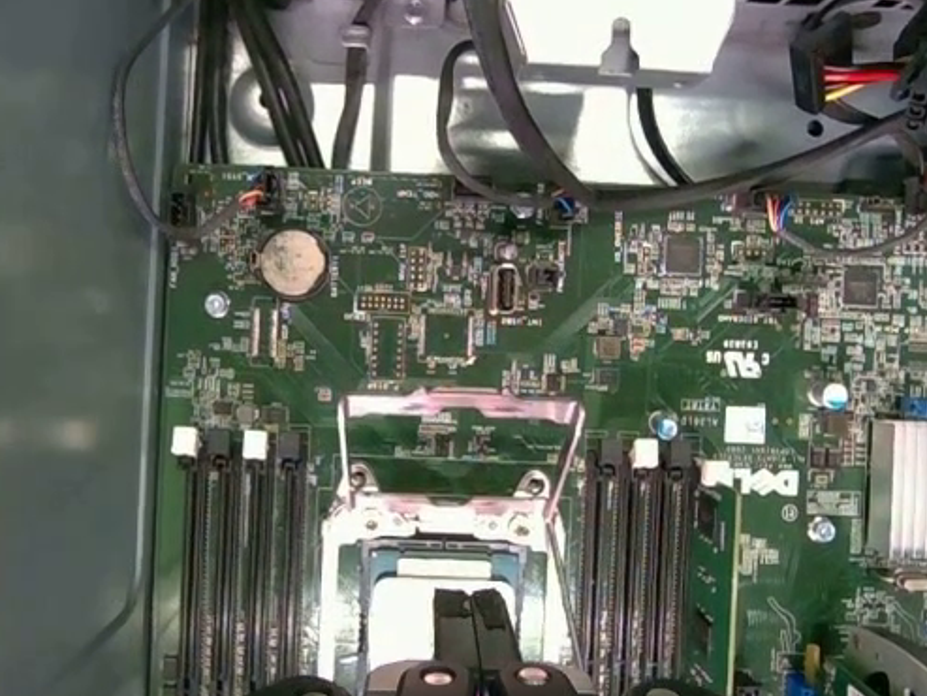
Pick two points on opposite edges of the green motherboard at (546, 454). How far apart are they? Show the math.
Physical span ~ 21.9 cm
Opposite edges: (172, 450), (900, 458)
Apparent span = sqrt((900 - 172)**2 + (458 - 450)**2) = 728 px
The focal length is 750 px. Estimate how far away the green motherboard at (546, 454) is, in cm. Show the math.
Distance = focal length * physical span / apparent span = 750 * 21.9 / 728 = 22.6 cm
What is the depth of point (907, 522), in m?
0.224
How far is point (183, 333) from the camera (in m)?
0.233
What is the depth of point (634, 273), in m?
0.236
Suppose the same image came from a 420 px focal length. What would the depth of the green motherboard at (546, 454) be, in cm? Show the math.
Distance = focal length * physical span / apparent span = 420 * 21.9 / 728 = 12.6 cm
